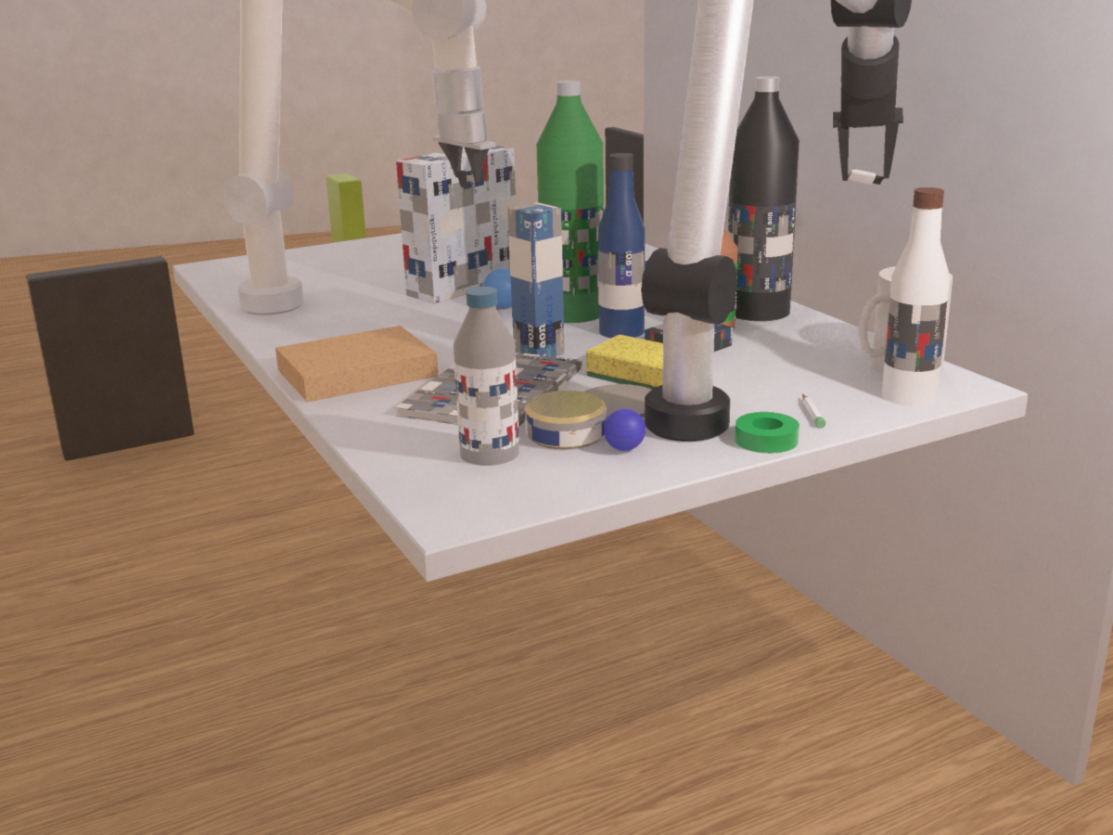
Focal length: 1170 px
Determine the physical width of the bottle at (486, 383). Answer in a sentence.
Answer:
Edge to edge, the bottle at (486, 383) spans 0.2 ft.
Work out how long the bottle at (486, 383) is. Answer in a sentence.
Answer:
The real-world length of the bottle at (486, 383) comes to approximately 0.6 ft.
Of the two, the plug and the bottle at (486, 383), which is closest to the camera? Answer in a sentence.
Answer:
Of the plug and the bottle at (486, 383), the one in front from the camera's view is the bottle.
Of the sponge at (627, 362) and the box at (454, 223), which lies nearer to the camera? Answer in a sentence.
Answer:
Looking at the sponge at (627, 362) and the box at (454, 223), what sits nearer the lens is the sponge.
